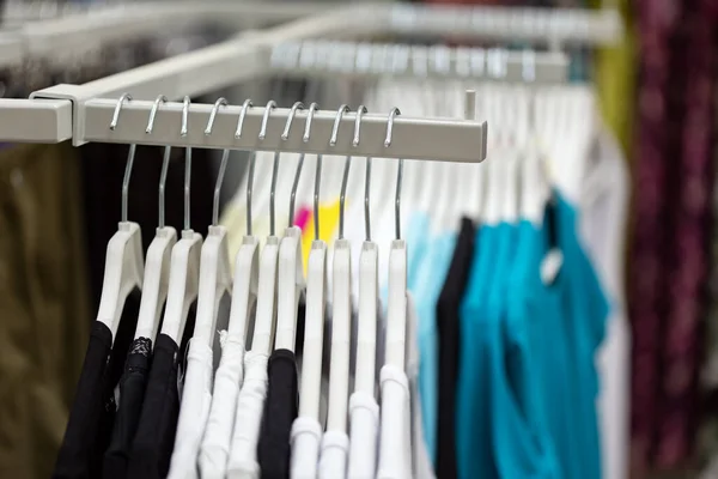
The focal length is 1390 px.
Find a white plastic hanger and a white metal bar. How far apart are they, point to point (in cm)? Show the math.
White plastic hanger: at (341, 314), depth ≈ 97.1 cm
White metal bar: at (323, 121), depth ≈ 94.8 cm
Offset in the image plane ≈ 13.3 cm
Depth offset = 97.1 - 94.8 = 2.3 cm
Straight-line distance = √(offset in the image plane² + depth offset²) = √(13.3² + 2.3²) = 13.5 cm
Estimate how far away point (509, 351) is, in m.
1.121
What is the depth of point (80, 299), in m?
1.405
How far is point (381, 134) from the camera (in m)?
0.943
